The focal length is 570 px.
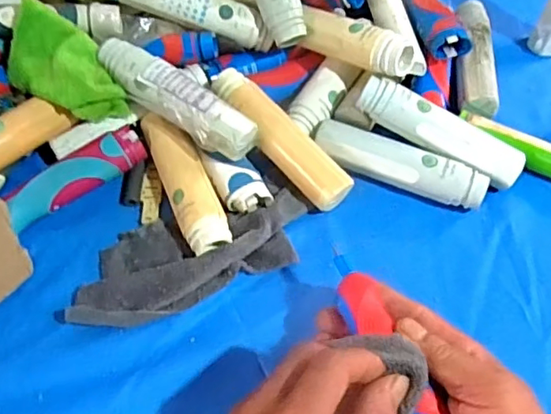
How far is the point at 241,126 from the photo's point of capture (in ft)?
1.397

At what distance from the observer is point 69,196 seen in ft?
1.450

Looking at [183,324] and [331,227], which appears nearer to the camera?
[183,324]

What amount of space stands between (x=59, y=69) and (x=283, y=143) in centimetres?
18.1

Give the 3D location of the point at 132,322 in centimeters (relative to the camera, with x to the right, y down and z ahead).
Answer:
(-9.8, 7.9, 38.8)

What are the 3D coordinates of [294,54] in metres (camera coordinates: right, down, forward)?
(0.017, -0.141, 0.523)

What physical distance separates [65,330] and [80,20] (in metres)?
0.248

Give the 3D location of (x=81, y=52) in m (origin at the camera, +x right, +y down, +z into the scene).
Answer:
(-0.153, -0.122, 0.448)

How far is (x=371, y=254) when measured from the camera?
429mm

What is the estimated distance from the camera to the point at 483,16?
544mm

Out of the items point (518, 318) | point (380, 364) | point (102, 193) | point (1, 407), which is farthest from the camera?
point (102, 193)

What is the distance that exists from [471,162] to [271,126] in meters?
0.161

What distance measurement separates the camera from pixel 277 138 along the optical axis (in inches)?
17.34

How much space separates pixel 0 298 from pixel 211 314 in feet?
0.474

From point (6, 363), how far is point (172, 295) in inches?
4.65

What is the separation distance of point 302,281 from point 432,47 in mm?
234

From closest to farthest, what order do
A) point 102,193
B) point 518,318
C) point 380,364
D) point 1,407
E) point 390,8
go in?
point 380,364 → point 1,407 → point 518,318 → point 102,193 → point 390,8

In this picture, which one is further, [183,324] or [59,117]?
[59,117]

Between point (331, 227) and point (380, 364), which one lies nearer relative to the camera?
point (380, 364)

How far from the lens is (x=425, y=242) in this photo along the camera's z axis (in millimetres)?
438

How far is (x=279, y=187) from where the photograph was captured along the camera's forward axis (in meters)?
0.457

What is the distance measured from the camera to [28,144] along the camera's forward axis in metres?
0.442

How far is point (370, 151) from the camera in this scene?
17.81 inches
